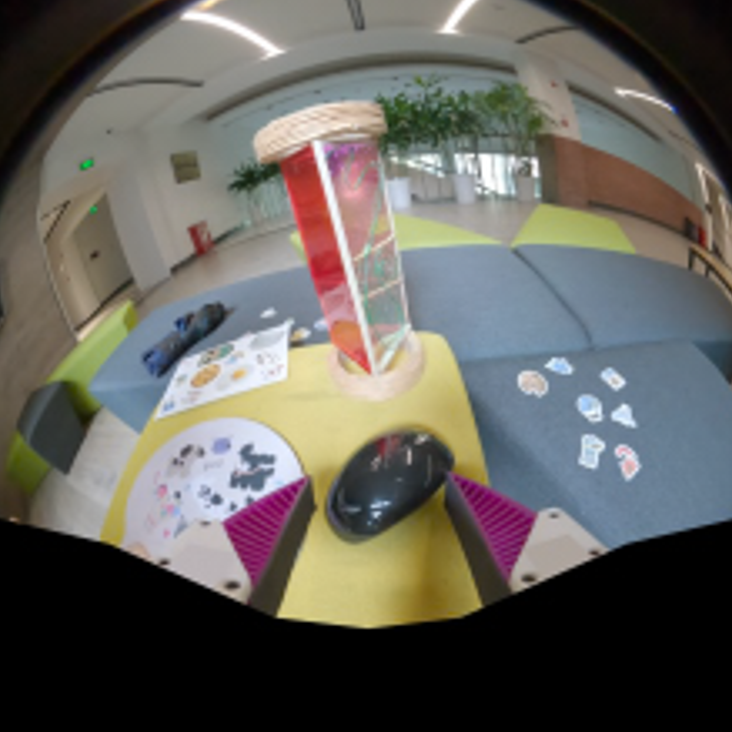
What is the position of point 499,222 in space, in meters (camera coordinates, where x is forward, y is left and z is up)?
(2.247, -1.226, 1.318)

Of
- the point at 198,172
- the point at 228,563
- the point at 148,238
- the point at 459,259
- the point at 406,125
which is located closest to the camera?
the point at 228,563

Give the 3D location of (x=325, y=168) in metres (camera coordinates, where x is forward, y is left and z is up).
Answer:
(0.154, 0.026, 0.125)

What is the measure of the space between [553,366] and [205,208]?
6.06 meters

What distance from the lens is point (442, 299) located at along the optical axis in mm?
502

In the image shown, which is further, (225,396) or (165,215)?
(165,215)

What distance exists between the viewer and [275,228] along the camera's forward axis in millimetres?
4190

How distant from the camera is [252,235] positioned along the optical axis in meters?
4.30

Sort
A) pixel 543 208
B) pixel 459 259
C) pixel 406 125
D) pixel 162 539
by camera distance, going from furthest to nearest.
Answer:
pixel 406 125 → pixel 543 208 → pixel 459 259 → pixel 162 539

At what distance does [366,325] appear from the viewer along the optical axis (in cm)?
23.3

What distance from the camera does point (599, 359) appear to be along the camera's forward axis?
0.30 m

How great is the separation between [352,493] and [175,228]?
5419 mm

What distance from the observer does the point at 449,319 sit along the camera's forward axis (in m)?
0.45

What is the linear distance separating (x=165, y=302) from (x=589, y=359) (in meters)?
3.48

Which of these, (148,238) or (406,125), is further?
(148,238)

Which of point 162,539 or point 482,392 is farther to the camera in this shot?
point 482,392

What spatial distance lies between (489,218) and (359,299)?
2821mm

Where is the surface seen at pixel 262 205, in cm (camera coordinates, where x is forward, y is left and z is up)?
(535.3, 224.7, 346.3)

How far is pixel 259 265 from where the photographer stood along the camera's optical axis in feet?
8.49

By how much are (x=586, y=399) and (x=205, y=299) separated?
97.0 centimetres

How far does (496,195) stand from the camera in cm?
350.1

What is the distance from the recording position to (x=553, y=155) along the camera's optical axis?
263.1 cm

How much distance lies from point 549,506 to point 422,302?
0.39m
